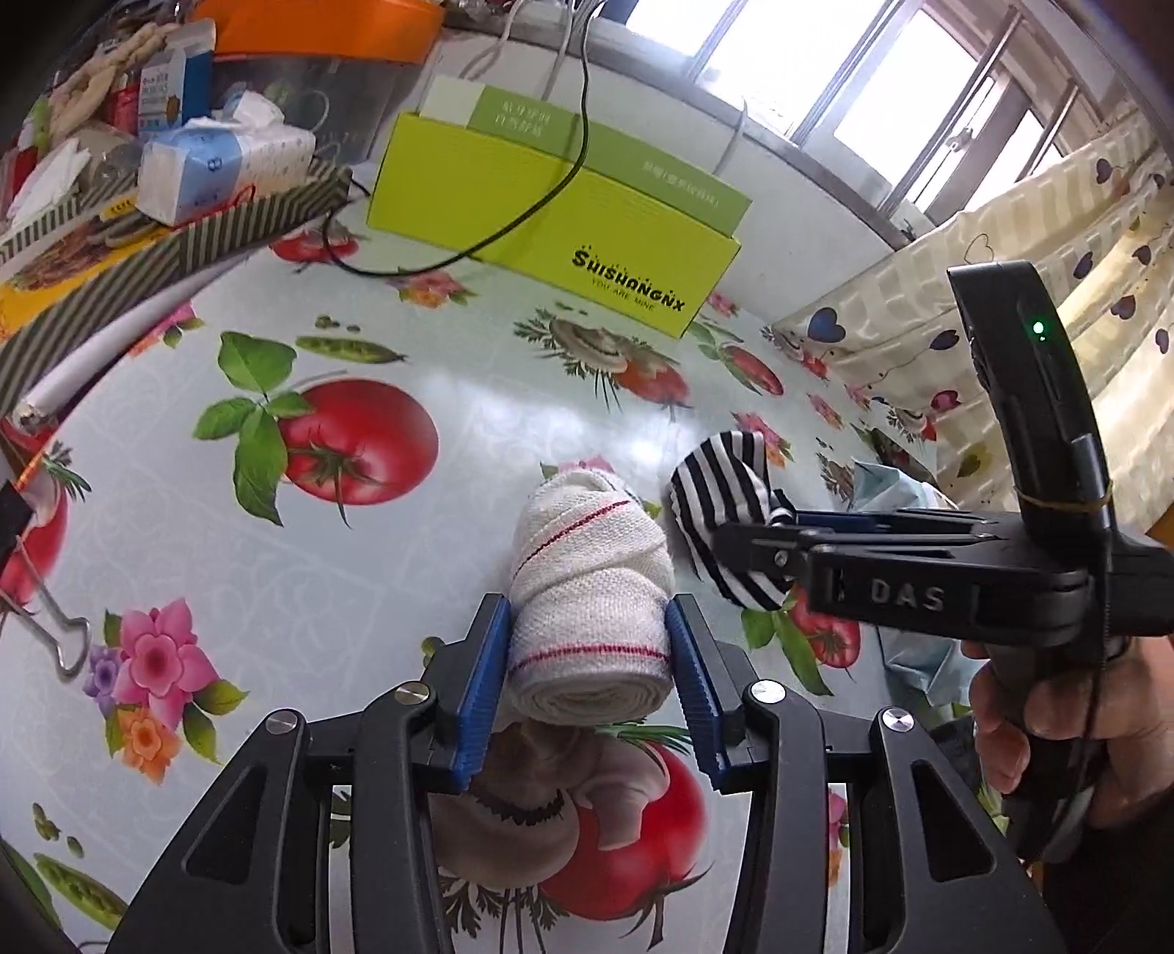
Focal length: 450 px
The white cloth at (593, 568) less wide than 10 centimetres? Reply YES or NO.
YES.
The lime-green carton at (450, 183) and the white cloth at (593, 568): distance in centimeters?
29.2
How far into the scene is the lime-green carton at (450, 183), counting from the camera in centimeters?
25.2
